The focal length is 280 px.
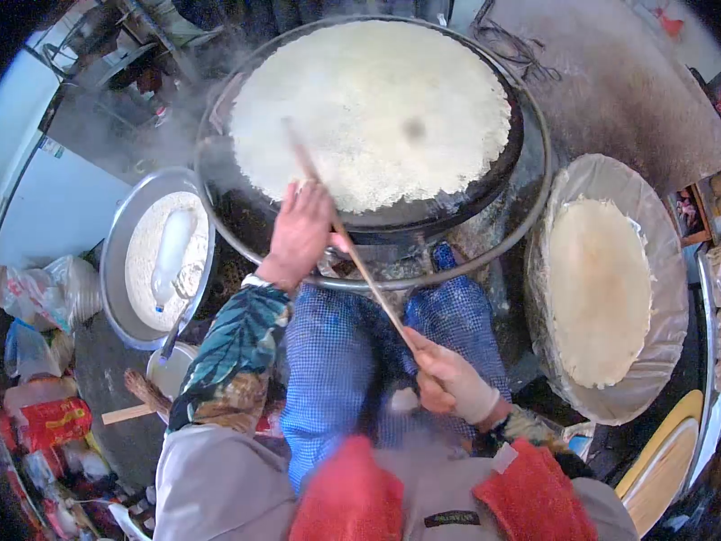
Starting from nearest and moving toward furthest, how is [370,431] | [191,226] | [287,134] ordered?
[370,431] → [287,134] → [191,226]

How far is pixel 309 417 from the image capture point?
0.430 metres

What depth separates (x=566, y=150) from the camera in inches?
18.48

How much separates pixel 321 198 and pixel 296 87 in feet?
0.989

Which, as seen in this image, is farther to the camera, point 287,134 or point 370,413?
point 287,134

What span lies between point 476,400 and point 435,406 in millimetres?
58

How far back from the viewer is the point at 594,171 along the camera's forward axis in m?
0.549

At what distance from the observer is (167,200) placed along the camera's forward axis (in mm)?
724

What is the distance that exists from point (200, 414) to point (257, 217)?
0.332m

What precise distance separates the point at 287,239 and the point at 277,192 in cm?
13.1

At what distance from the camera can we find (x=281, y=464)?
0.236 metres

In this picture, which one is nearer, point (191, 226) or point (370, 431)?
point (370, 431)

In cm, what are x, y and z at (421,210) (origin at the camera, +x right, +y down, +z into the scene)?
(9.6, -9.5, 42.7)

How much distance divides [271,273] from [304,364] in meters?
0.229

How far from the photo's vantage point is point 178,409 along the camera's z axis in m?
0.210

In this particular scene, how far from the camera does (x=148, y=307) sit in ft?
2.221

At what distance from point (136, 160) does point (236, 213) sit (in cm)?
84.6

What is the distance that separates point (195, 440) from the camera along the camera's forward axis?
179 millimetres

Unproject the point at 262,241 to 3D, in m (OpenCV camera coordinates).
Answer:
(-0.165, -0.050, 0.447)

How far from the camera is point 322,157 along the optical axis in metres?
0.451

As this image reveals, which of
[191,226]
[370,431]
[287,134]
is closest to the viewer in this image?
[370,431]

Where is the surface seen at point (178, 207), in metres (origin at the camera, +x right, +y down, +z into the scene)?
(-0.572, -0.206, 0.722)
